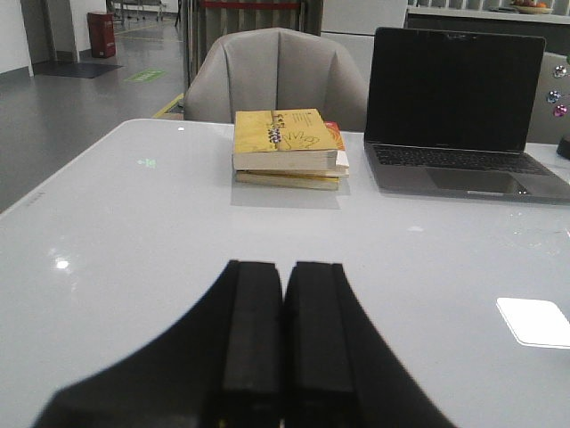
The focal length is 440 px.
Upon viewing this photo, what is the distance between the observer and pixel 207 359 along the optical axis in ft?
0.24

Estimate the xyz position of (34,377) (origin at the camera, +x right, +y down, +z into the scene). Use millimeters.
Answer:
(-179, 131, 313)

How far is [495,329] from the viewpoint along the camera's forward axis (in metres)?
0.39

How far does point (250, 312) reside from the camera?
0.302 ft

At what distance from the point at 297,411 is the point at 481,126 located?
2.750 ft

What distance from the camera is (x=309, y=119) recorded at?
722 millimetres

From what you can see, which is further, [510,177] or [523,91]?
[523,91]

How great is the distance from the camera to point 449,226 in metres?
0.56

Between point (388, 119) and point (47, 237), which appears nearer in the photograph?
point (47, 237)

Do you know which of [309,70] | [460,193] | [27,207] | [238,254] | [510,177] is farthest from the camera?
[309,70]

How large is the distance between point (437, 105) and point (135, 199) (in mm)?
550

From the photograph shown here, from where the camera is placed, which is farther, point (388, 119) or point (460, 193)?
point (388, 119)

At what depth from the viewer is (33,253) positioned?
17.85 inches

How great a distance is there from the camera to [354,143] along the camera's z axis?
2.740 feet

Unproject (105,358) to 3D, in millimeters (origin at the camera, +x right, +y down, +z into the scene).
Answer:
(-137, 124, 334)

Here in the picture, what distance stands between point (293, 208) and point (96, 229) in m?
0.24

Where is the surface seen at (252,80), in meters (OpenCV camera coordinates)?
(-0.087, -0.296, 1.141)

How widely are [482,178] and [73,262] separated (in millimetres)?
583

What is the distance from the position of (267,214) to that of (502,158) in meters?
0.47

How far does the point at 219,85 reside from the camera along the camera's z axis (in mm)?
1090

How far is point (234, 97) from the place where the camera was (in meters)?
1.13

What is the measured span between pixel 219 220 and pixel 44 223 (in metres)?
0.20

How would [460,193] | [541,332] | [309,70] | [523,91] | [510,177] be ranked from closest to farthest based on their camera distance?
[541,332]
[460,193]
[510,177]
[523,91]
[309,70]
